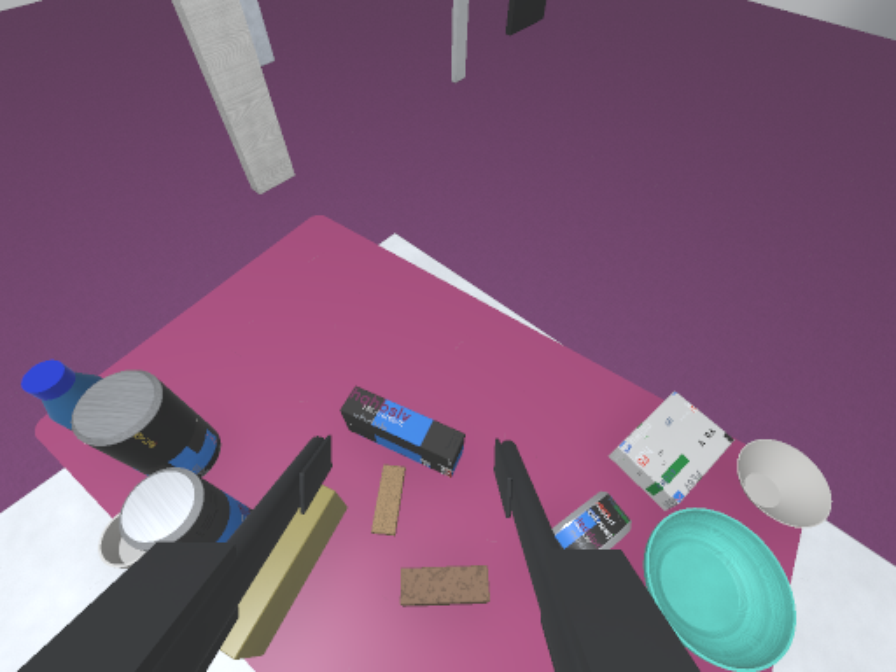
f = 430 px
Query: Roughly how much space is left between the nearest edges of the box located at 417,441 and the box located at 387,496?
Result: 11mm
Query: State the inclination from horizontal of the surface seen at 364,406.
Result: 0°
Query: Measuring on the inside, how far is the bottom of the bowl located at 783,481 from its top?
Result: 32mm
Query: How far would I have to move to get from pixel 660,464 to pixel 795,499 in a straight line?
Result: 135mm
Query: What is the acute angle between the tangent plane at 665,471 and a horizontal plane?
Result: 0°
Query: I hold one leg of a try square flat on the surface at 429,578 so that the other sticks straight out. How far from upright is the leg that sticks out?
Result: 0°
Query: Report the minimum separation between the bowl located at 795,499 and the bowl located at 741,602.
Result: 26mm
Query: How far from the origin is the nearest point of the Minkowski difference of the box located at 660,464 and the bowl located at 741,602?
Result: 7mm
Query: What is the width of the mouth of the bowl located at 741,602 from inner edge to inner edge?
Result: 112mm
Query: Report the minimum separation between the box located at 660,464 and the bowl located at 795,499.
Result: 10mm
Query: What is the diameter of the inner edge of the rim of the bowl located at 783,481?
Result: 80mm
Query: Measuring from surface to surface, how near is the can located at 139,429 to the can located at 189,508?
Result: 47mm
